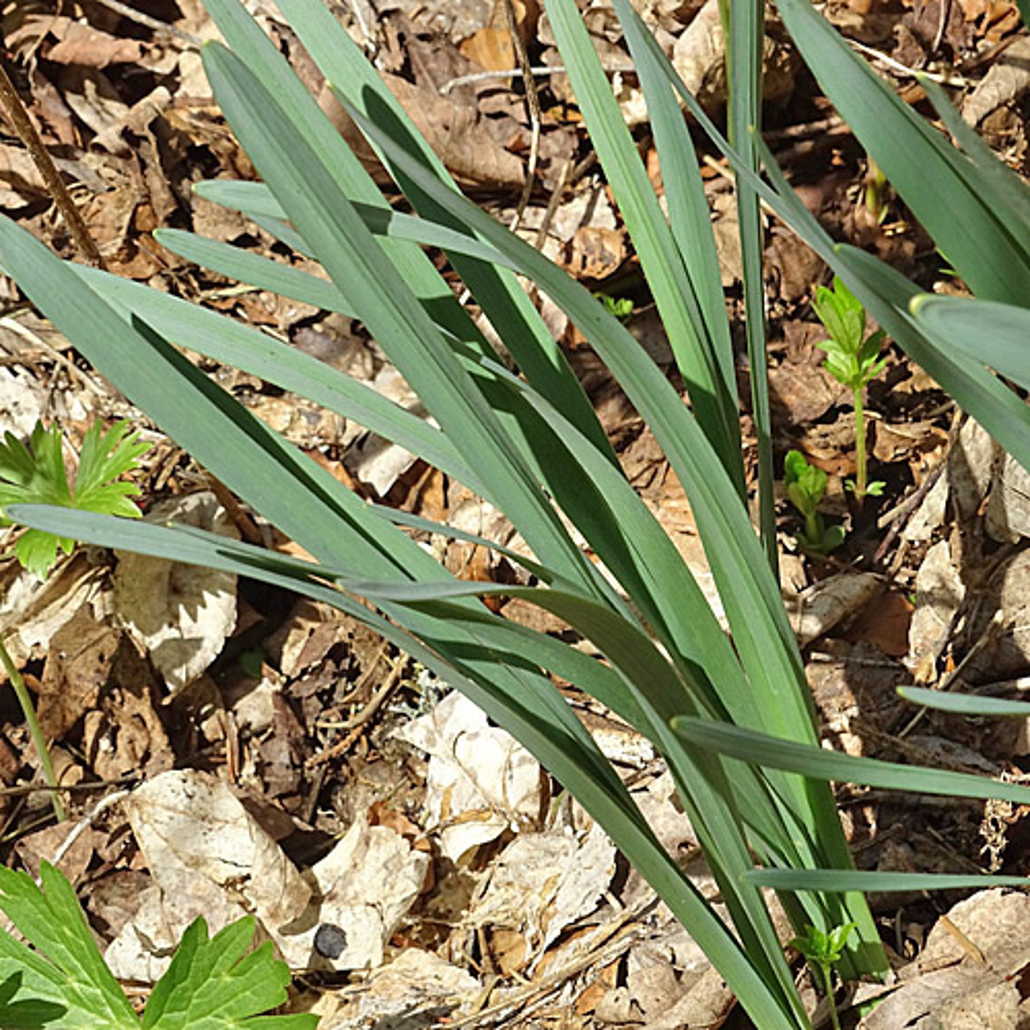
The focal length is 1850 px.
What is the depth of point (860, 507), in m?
0.579
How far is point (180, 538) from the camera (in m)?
0.359
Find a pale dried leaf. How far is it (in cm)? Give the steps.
Pixel: (213, 855)
Edges: (139, 787), (305, 952)
Span in pixels = sqrt((305 - 139)**2 + (952 - 787)**2) = 234 px
Physical span ~ 6.8 cm
Distance from the camera = focal length * physical span / span in pixels = 1850 * 6.8 / 234 = 53.8 cm
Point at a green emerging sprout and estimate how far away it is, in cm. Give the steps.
Pixel: (851, 363)
Edges: (837, 277), (872, 495)
Span in pixels = sqrt((872 - 837)**2 + (495 - 277)**2) = 221 px
Physical span ~ 6.4 cm
Distance from the camera = focal length * physical span / span in pixels = 1850 * 6.4 / 221 = 53.6 cm
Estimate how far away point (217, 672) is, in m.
0.602
